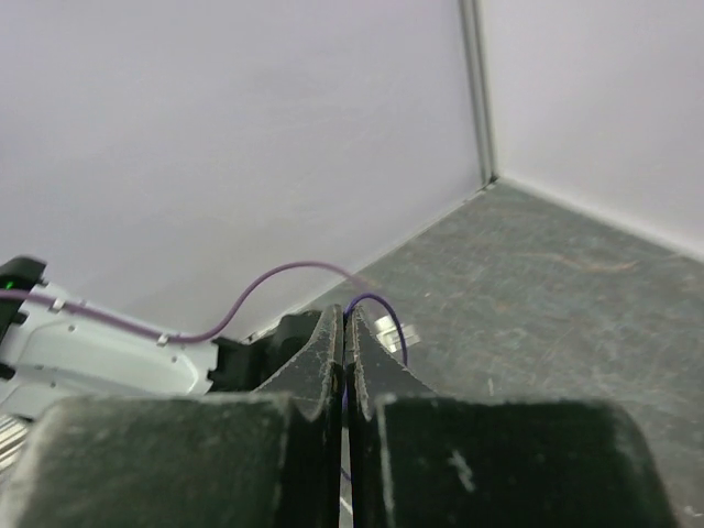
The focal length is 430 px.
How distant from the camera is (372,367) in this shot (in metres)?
0.093

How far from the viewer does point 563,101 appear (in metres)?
0.741

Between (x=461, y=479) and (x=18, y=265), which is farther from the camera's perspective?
(x=18, y=265)

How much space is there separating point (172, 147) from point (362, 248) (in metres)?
0.432

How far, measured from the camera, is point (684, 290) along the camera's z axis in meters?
0.609

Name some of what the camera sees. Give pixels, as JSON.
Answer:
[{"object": "dark purple cable", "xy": [398, 327]}]

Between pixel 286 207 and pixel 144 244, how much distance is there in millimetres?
252

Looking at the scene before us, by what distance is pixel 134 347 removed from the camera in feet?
1.311

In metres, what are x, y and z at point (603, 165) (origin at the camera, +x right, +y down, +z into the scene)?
(0.437, -0.171, 0.736)

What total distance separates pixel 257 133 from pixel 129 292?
34.7 cm

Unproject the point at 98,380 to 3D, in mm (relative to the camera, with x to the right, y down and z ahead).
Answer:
(-231, 106, 392)

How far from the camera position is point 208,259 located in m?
0.774

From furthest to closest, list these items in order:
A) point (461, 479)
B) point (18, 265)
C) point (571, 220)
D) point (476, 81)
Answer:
point (476, 81) > point (571, 220) > point (18, 265) > point (461, 479)

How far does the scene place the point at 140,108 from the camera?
24.30 inches

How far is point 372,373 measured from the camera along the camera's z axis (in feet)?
0.294

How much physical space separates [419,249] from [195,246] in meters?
0.424

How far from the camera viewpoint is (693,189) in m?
0.626
